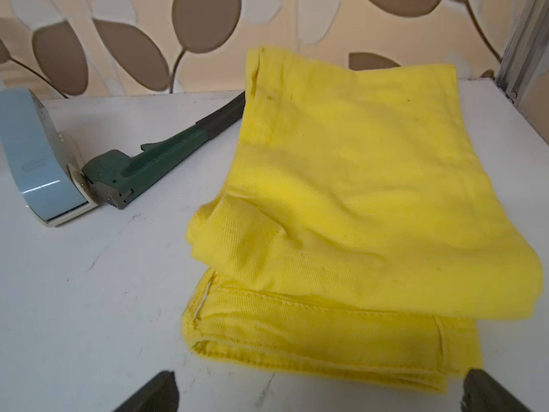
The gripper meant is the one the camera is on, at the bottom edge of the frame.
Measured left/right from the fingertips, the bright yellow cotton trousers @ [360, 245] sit 0.032m to the right.
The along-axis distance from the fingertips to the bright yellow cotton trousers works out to 0.121m.
